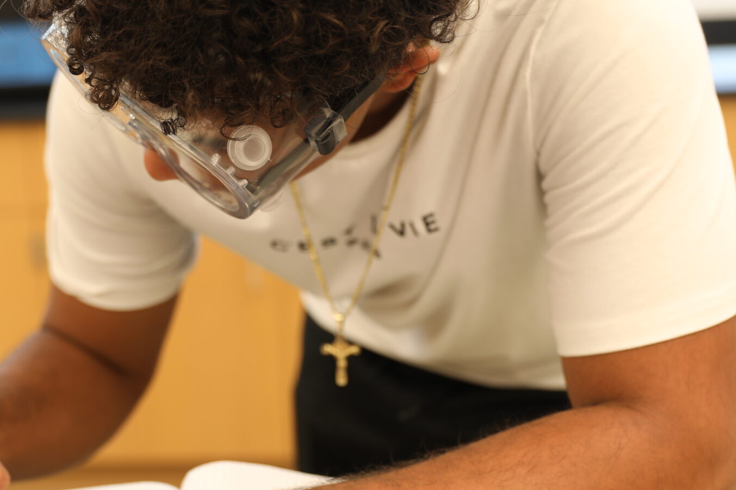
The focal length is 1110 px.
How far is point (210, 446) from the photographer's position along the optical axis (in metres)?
2.75

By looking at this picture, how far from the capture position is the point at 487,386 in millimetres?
1240

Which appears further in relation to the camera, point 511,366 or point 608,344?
point 511,366

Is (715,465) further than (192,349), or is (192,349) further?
(192,349)

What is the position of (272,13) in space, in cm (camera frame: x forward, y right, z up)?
(72, -6, 15)

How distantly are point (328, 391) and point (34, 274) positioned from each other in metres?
1.49

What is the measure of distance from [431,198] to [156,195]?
0.29 meters

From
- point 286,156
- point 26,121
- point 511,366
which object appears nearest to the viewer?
point 286,156

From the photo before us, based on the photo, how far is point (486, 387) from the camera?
4.06 feet

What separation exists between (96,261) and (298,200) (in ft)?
0.85

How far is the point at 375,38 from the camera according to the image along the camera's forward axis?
75 centimetres

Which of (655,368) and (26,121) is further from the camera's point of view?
(26,121)

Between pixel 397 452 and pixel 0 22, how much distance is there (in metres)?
1.75

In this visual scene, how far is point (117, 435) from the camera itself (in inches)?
107

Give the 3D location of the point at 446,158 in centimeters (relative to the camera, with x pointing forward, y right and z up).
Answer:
(105, 7, 8)

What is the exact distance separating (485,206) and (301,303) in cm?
157

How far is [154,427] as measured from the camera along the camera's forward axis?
273 centimetres

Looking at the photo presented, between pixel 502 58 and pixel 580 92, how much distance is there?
92 millimetres

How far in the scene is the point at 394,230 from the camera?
43.8 inches

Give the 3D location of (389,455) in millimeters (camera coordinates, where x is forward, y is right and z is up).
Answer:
(1296, 25, -246)

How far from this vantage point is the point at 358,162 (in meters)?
1.07

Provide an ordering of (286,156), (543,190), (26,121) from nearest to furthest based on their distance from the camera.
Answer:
1. (286,156)
2. (543,190)
3. (26,121)

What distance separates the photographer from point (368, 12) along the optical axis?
0.75m
